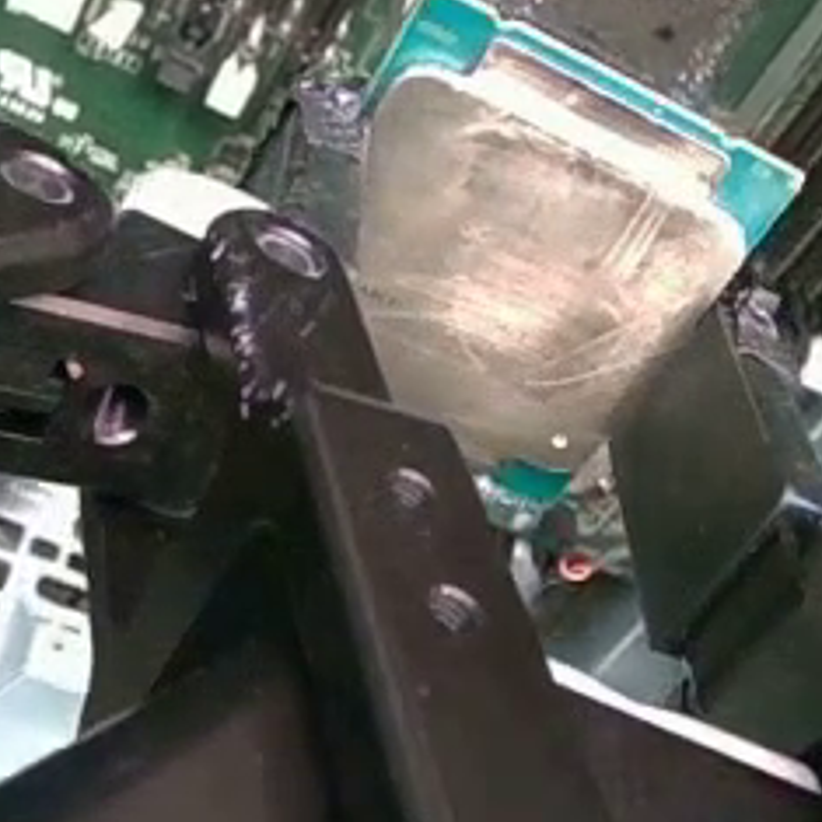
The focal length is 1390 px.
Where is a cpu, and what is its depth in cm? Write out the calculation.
Position in the image: (536, 236)
Opposite edges: (361, 156), (674, 334)
Size in pixels = √((674 − 361)² + (334 − 156)²) = 360 px
Physical size ≈ 3.9 cm
Distance from the camera = focal length × physical size / size in pixels = 1390 × 3.9 / 360 = 15.1 cm
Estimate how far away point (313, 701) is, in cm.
7.6
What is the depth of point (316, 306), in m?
0.11
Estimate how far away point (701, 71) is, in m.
0.27
